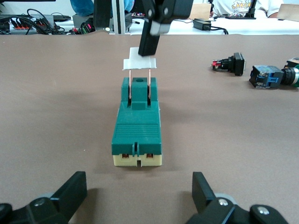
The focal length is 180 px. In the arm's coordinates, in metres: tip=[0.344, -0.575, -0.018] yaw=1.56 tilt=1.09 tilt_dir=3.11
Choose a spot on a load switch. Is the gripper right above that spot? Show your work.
Load switch: pixel (136, 126)
Going straight down, the gripper lands at: (139, 182)
Offset right in the image: about -0.003 m
Offset up in the image: about 0.031 m
Image right, in the arm's axes = (cos(yaw), sin(yaw)) = (cos(1.56), sin(1.56)) = (0.011, 1.000)
Image up, in the arm's axes = (-sin(yaw), cos(yaw)) = (-1.000, 0.011)
Move = offset right * image right + offset up * image up = -0.003 * (0.011, 1.000) + 0.031 * (-1.000, 0.011) = (-0.031, -0.003) m
New position = tip + move = (0.344, -0.575) + (-0.031, -0.003) = (0.313, -0.578) m
Length of the move = sqrt((-0.031)^2 + (-0.003)^2) = 0.031 m
Lined up (within 0.02 m)? 0.031 >= 0.02, so no
